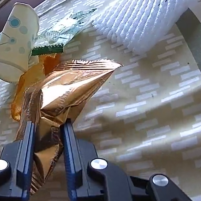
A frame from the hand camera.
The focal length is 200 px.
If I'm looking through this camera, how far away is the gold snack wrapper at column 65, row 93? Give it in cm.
The camera sees the gold snack wrapper at column 65, row 93 at a depth of 12.3 centimeters.

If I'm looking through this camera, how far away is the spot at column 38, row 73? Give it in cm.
The camera sees the spot at column 38, row 73 at a depth of 20.5 centimeters.

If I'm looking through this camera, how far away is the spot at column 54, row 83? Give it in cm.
The camera sees the spot at column 54, row 83 at a depth of 13.1 centimeters.

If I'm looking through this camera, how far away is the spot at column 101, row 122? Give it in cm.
The camera sees the spot at column 101, row 122 at a depth of 15.5 centimeters.

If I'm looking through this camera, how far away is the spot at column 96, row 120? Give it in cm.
The camera sees the spot at column 96, row 120 at a depth of 15.9 centimeters.

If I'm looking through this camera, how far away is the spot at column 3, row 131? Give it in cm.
The camera sees the spot at column 3, row 131 at a depth of 20.1 centimeters.

